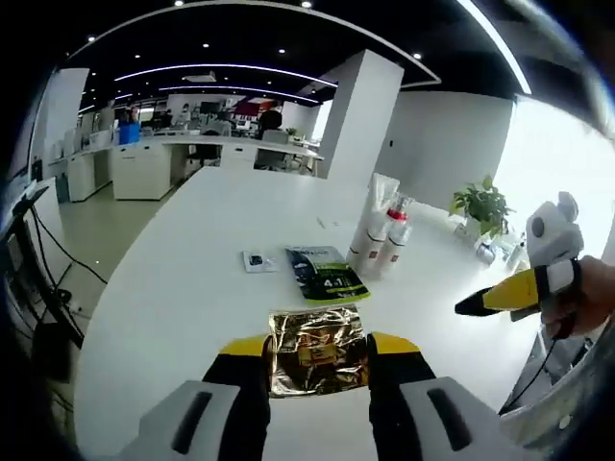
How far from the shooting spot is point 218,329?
0.21 metres

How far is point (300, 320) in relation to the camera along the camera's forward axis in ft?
0.41

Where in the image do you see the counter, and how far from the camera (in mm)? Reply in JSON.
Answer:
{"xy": [192, 279], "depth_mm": 264}

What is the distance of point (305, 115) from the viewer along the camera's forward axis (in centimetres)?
516.2

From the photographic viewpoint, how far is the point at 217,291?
261mm

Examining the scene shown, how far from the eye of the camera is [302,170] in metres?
3.65

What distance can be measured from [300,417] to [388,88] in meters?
3.21

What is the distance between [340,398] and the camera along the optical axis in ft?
0.56

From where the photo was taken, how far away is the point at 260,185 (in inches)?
28.62

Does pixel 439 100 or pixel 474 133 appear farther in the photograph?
pixel 439 100

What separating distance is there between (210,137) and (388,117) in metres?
2.52

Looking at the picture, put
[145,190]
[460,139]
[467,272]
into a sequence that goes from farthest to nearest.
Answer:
[460,139] > [145,190] > [467,272]

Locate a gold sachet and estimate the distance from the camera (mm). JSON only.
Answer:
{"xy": [317, 350], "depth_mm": 106}

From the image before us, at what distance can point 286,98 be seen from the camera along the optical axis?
481.6 centimetres

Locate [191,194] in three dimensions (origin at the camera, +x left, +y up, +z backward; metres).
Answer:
(0.382, 0.150, -0.525)

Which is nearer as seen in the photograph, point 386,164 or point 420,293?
point 420,293

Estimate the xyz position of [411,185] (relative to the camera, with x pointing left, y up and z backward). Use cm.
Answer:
(-147.3, 89.0, -280.6)

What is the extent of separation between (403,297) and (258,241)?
0.30 m

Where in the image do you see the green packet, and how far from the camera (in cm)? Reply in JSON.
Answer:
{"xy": [327, 273], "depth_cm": 35.6}

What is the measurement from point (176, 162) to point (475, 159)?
12.804 ft
